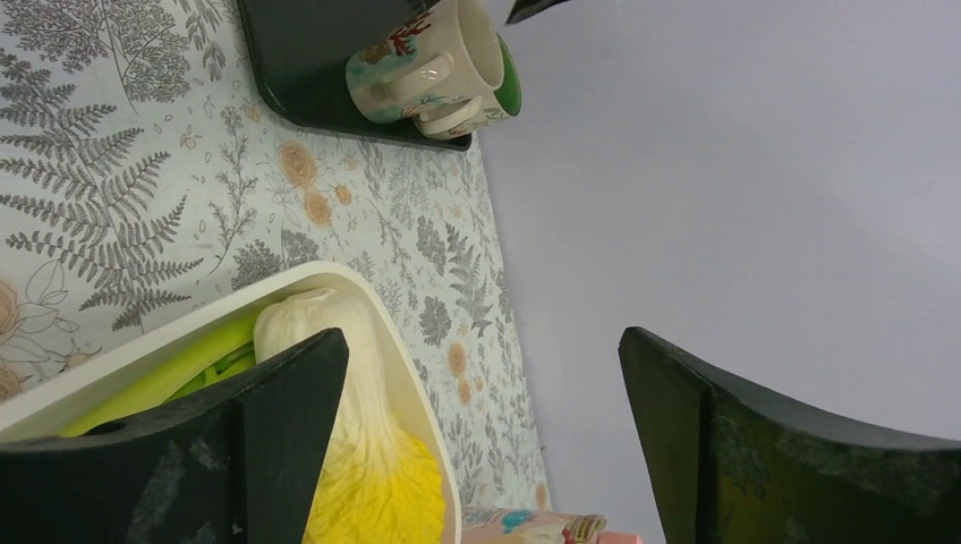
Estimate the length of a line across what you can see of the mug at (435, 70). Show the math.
Real size ~ 15.3 cm
Edges: (364, 115), (495, 34)
Apparent size = sqrt((495 - 364)**2 + (115 - 34)**2) = 154 px
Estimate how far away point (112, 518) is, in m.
0.06
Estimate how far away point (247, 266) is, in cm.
36.0
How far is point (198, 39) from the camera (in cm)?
35.5
